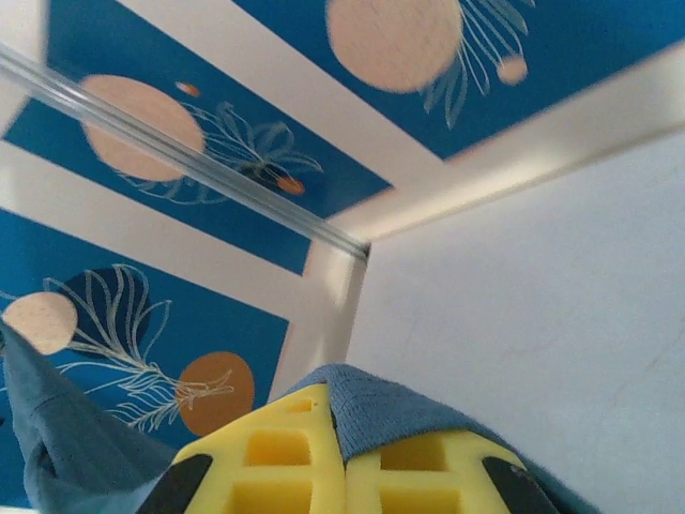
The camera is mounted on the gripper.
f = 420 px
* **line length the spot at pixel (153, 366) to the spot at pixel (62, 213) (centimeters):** 31.4
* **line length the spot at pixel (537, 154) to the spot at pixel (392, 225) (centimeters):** 36.7
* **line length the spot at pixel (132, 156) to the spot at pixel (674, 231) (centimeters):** 88.3
